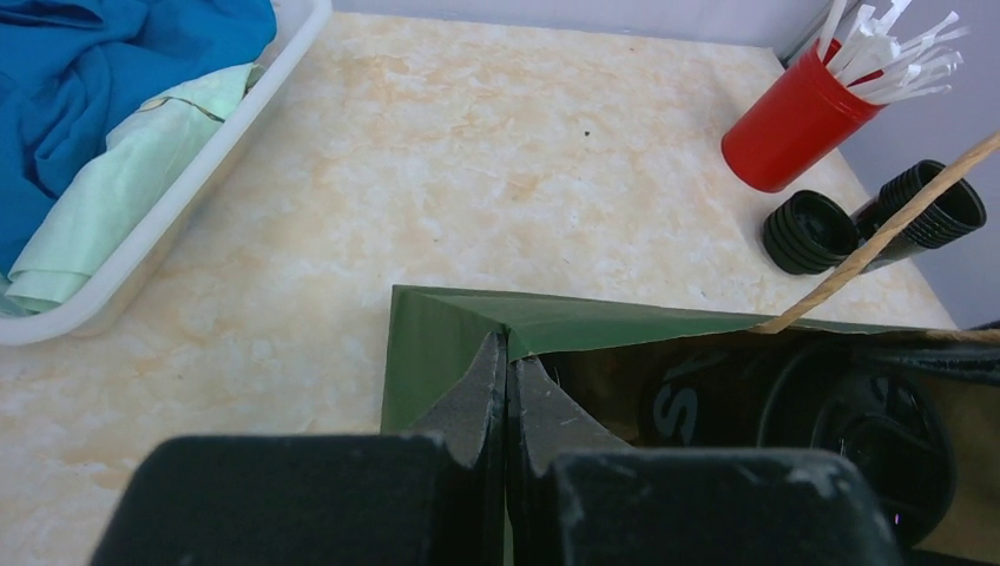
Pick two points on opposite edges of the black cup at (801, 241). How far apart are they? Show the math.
Physical size ≈ 9.9 cm
Opposite edges: (776, 263), (840, 208)
Size in the image = √((840 − 776)² + (263 − 208)²) = 84 px
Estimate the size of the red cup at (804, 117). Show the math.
Physical size ≈ 14.8 cm
Opposite edges: (744, 179), (839, 83)
Size in the image = √((839 − 744)² + (179 − 83)²) = 135 px
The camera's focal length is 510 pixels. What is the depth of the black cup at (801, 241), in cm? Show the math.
Depth = focal length × physical size / size in the image = 510 × 9.9 / 84 = 60.1 cm
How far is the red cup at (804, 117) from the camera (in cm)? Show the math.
Depth = focal length × physical size / size in the image = 510 × 14.8 / 135 = 55.9 cm
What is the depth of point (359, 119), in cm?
50.5
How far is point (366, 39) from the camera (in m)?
0.558
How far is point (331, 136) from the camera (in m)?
0.485
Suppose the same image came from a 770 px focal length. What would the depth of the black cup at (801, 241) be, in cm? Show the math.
Depth = focal length × physical size / size in the image = 770 × 9.9 / 84 = 90.8 cm
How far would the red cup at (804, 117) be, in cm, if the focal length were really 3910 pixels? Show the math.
Depth = focal length × physical size / size in the image = 3910 × 14.8 / 135 = 428.7 cm
